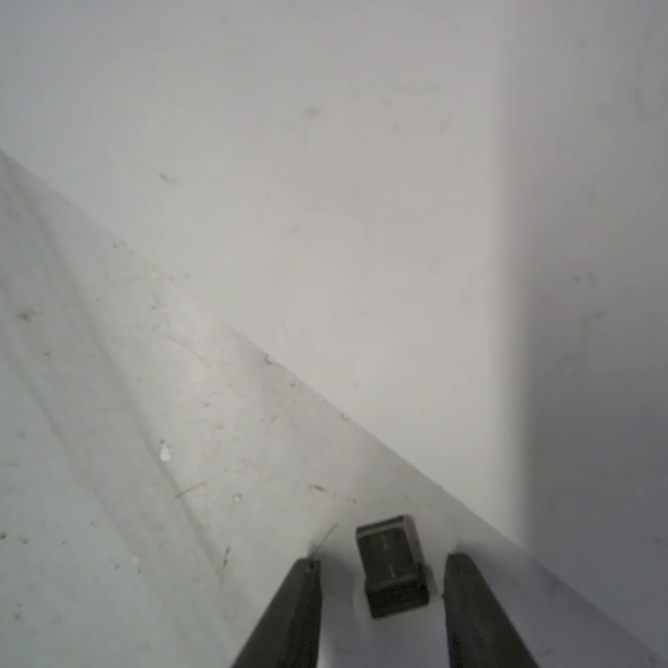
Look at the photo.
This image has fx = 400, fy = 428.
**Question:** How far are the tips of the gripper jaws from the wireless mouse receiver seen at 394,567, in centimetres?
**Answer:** 0.4 cm

